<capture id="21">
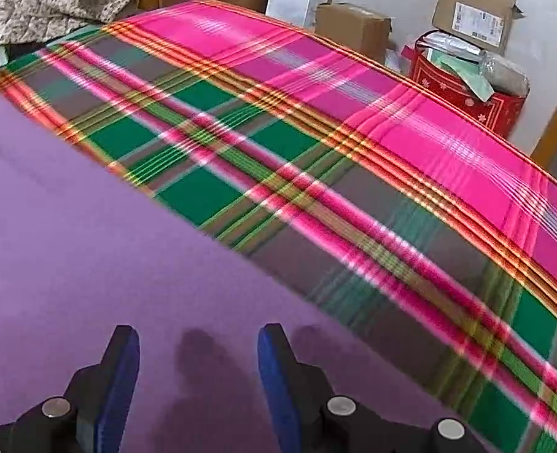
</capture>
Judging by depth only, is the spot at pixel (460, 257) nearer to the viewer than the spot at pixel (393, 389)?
No.
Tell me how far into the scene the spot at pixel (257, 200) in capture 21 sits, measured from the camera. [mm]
213 millimeters.
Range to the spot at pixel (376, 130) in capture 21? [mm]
275 millimeters.
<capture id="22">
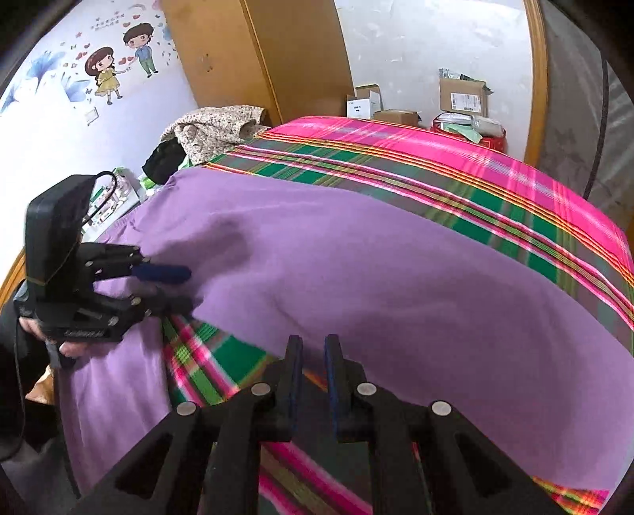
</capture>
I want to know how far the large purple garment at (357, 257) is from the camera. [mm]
182 millimeters.
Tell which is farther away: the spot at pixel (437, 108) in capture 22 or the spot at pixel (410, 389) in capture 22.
The spot at pixel (437, 108) in capture 22.
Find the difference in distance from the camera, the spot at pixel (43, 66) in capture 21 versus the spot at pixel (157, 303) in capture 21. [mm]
138 millimeters.
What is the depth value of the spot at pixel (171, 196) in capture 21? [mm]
207 millimeters.
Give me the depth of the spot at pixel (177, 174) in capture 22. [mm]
400 millimeters.
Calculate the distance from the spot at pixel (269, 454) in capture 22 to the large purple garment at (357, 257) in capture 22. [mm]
149 millimeters.
